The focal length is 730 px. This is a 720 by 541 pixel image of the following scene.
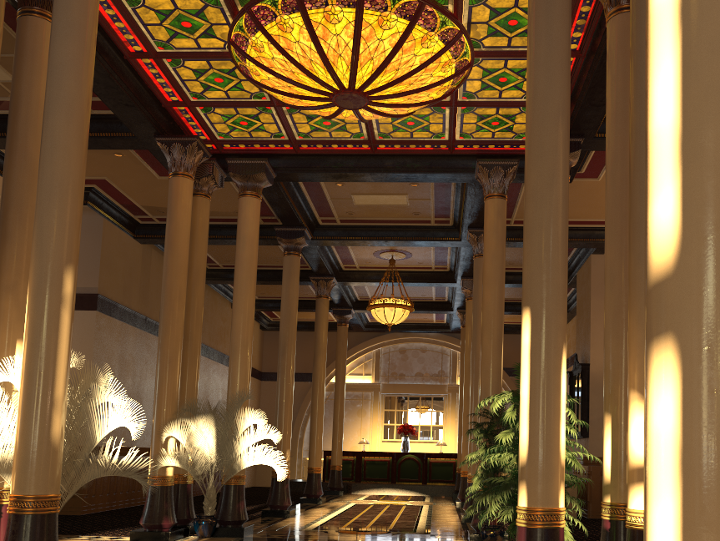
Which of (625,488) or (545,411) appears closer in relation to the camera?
(545,411)

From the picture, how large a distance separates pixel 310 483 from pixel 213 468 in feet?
25.2

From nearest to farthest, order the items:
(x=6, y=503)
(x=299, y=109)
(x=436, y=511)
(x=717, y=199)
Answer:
(x=717, y=199) < (x=6, y=503) < (x=299, y=109) < (x=436, y=511)

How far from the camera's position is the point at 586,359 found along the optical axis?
639 inches

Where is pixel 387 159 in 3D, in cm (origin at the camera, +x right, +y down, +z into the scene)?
(44, -178, 1232)

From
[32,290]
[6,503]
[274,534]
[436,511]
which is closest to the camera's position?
[32,290]

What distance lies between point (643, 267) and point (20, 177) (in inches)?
220

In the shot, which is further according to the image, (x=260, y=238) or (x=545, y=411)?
(x=260, y=238)

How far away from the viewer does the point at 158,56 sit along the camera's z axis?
9717 millimetres

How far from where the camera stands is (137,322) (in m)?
16.7

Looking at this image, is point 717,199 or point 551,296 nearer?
point 717,199

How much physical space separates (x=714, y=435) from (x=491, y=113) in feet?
30.5

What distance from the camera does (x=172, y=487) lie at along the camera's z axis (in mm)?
10311

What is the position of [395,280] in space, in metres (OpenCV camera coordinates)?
(0.95, 0.30, 19.68)

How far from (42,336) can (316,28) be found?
4481 mm

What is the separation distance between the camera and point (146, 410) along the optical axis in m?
17.0

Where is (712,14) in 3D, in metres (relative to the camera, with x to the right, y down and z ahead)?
(1.03, -0.74, 2.21)

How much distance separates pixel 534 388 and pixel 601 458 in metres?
11.1

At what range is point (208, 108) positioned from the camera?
1110 cm

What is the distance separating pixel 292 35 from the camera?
8.54m

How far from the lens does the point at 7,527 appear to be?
18.1ft

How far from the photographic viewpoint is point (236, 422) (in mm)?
11124

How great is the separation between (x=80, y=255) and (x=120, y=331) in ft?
5.90
